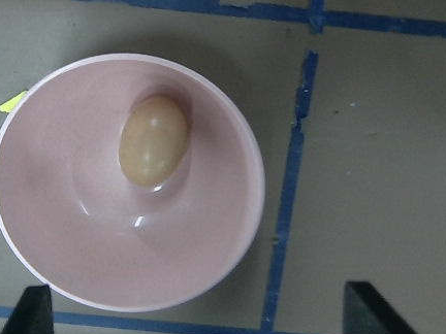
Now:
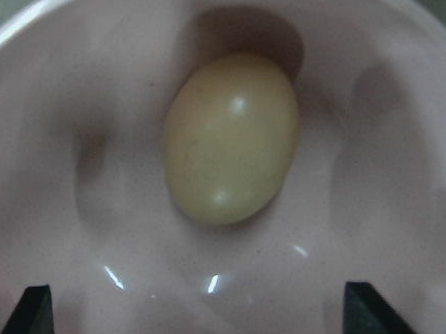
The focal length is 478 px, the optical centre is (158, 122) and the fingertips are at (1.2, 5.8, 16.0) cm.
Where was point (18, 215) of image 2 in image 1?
[41, 175]
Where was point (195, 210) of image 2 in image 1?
[132, 178]
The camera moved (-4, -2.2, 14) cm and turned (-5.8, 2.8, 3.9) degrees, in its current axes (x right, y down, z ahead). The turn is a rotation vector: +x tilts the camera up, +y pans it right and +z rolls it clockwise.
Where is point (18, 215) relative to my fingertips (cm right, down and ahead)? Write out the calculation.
Match in image 1: (41, 175)
Lens distortion: small
Without the rotation = (41, 175) rotated by (5.8, -2.8, -3.9) degrees = (19, 135)
Disparity in y = 135 - 215 = -80 px
Pixels from centre = 135 - 122 = 13 px
Depth = (focal length · move down - pixels from centre · move ahead) / disparity = (478 · (-2.2) - 13 · 14) / (-80) = (-1051.6 - 182) / (-80) = -1233.6 / (-80) = 15.4 cm
Right of the camera = (x - centre x) · depth / focal length = (18 - 158) · 15.4 / 478 = -4.5 cm
Down from the camera = (y - centre y) · depth / focal length = (215 - 122) · 15.4 / 478 = 3.0 cm
From the fingertips = (right, down, depth) - fingertips = (-4.5, 3.0, 15.4) - (1.2, 5.8, 16.0) = (-5.7, -2.8, -0.6) cm
Would the fingertips close on that exact spot? no
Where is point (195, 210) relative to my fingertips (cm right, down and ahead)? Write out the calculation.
Match in image 1: (132, 178)
Lens distortion: small
Without the rotation = (132, 178) rotated by (5.8, -2.8, -3.9) degrees = (111, 132)
Disparity in x = 111 - 195 = -84 px
Pixels from centre = 111 - 158 = -47 px
Depth = (focal length · move right - pixels from centre · move ahead) / disparity = (478 · (-4) - (-47) · 14) / (-84) = (-1912 - (-658)) / (-84) = -1254 / (-84) = 14.9 cm
Right of the camera = (x - centre x) · depth / focal length = (195 - 158) · 14.9 / 478 = 1.2 cm
Down from the camera = (y - centre y) · depth / focal length = (210 - 122) · 14.9 / 478 = 2.7 cm
From the fingertips = (right, down, depth) - fingertips = (1.2, 2.7, 14.9) - (1.2, 5.8, 16.0) = (0.0, -3.1, -1.1) cm
Would the fingertips close on that exact spot? no
